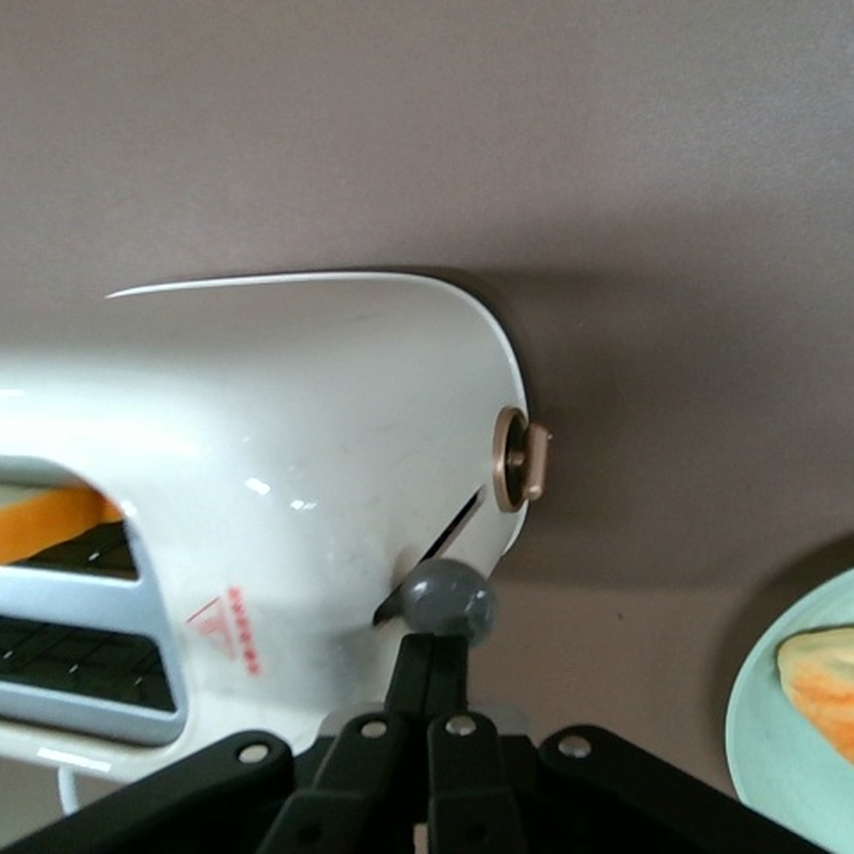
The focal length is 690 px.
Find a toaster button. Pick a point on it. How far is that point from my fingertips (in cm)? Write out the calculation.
Where the fingertips would meet: at (440, 664), depth ≈ 15.5 cm
Toaster button: at (445, 598), depth ≈ 15.8 cm
Forward = object depth − fingertip depth = 15.8 − 15.5 = 0.3 cm
Right of the fingertips ≈ 0.1 cm
Down from the fingertips ≈ -1.4 cm
Distance = √(forward² + right² + down²) = √(0.3² + 0.1² + (-1.4)²) = 1.4 cm
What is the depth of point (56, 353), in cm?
17.2
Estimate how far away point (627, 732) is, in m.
0.332
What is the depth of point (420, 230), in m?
0.283
